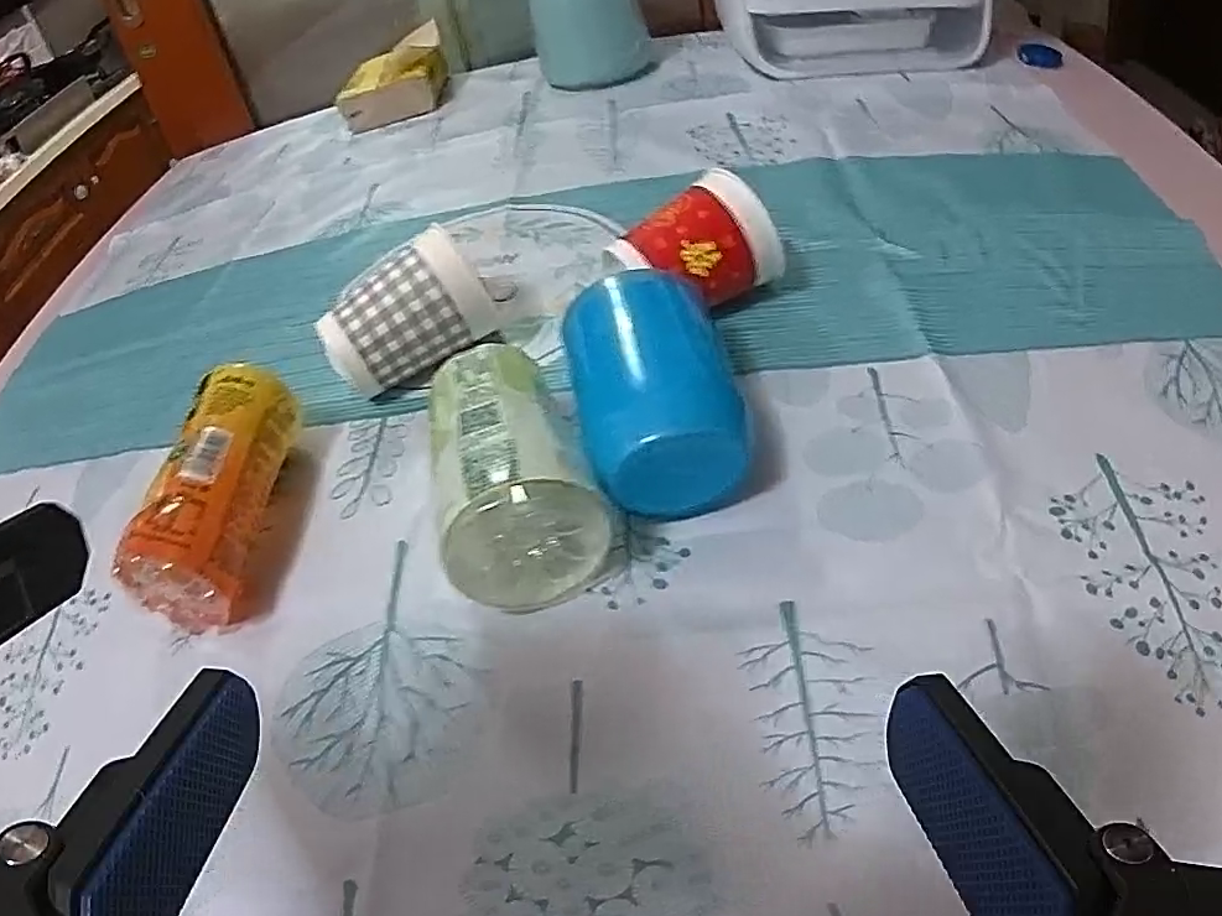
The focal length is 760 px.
Operator: Which side of the orange bottle-like cup at pixel (186, 546), left or right from the camera's view, is nearer to the blue cup at pixel (667, 445) for a hand to reach in?
Robot: Right.
Operator: If the teal canister at pixel (592, 37) rolls and bumps the orange bottle-like cup at pixel (186, 546), does the orange bottle-like cup at pixel (186, 546) get pushed left or right as the camera sees it?
Robot: Left.
